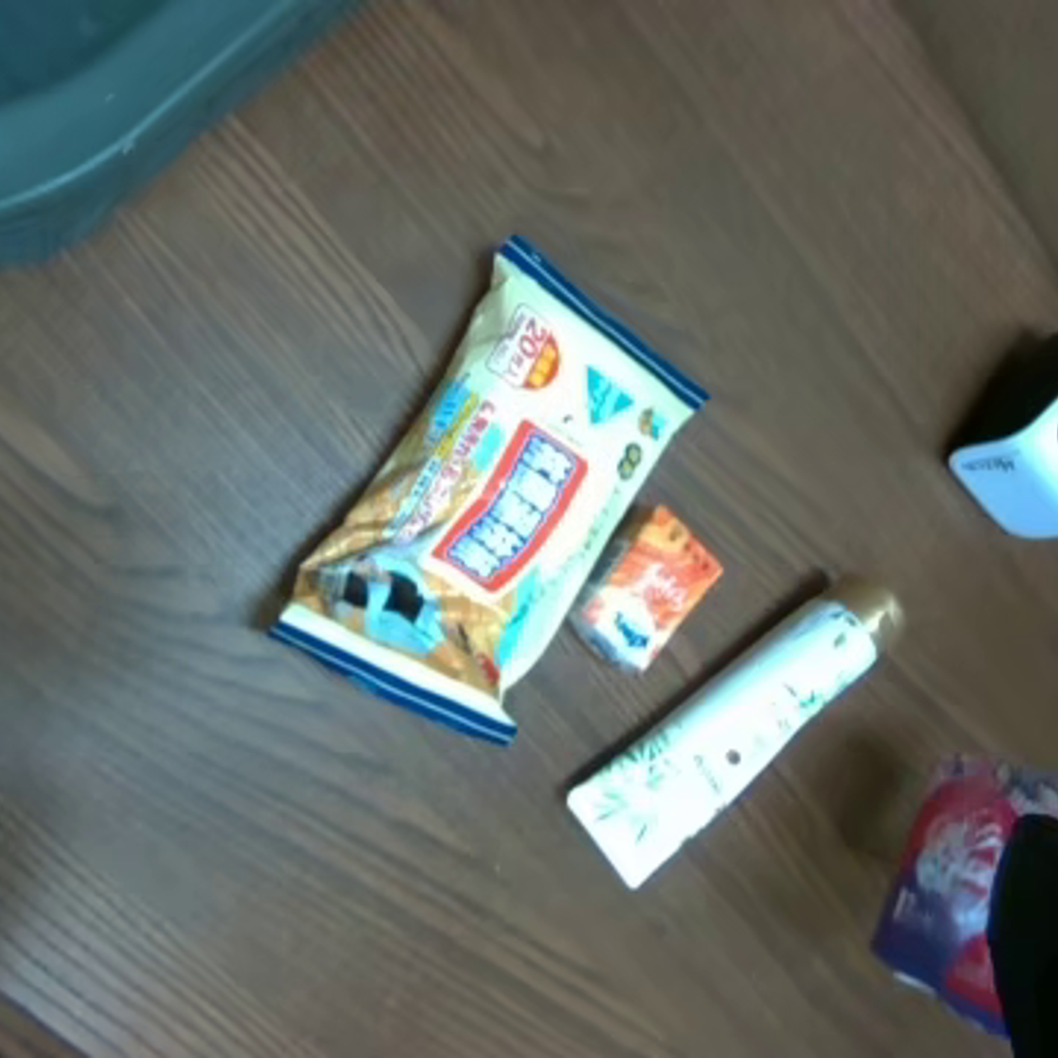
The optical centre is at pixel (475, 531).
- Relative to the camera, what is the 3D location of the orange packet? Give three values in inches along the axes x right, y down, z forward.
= (3.7, 0.9, 19.6)
